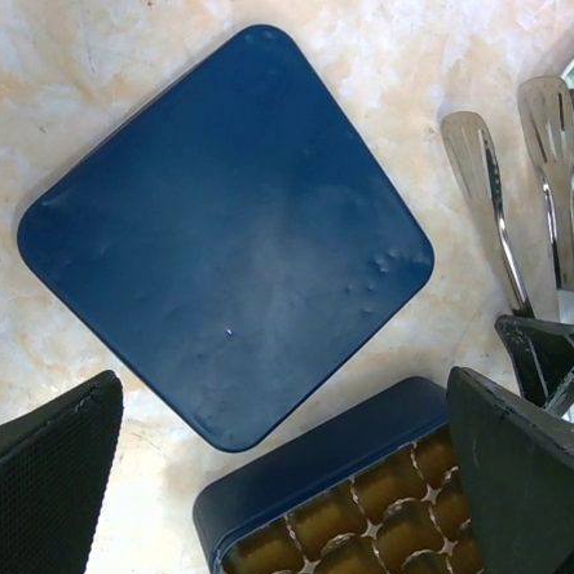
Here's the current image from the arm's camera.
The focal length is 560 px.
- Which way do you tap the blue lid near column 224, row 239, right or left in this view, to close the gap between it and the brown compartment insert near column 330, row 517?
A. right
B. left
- A. right
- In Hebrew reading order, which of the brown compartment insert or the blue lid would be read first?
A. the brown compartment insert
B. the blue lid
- A. the brown compartment insert
